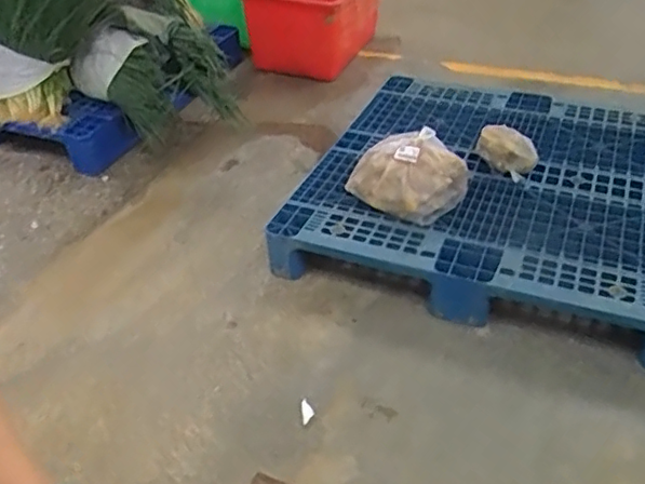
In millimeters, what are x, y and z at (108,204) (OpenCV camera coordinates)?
(-707, -124, 2166)

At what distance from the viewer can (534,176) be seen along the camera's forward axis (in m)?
1.891

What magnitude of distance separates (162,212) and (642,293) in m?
1.459

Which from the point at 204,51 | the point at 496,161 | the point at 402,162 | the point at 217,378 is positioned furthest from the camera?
the point at 204,51

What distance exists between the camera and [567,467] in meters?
1.317

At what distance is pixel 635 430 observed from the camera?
4.532 feet

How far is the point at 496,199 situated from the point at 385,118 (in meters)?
0.599

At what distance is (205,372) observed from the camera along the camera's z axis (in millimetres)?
1553

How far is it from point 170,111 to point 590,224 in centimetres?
135.8

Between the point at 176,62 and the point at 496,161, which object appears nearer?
the point at 496,161

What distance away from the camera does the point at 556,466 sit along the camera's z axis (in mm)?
1320

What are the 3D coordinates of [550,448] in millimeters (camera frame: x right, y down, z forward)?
(492, 447, 1353)

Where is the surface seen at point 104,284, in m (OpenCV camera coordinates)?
(-0.631, 0.124, 1.895)

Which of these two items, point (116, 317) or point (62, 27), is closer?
point (116, 317)

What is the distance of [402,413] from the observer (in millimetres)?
1437

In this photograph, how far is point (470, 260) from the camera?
160.5 centimetres

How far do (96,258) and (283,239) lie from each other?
628mm

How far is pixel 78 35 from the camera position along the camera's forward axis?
7.717ft

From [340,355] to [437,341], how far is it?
25.1 cm

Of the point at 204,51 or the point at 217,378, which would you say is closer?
the point at 217,378

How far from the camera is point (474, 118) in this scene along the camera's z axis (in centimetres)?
218.9

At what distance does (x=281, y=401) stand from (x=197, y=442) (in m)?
0.202

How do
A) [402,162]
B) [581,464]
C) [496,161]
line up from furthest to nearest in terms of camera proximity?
[496,161], [402,162], [581,464]
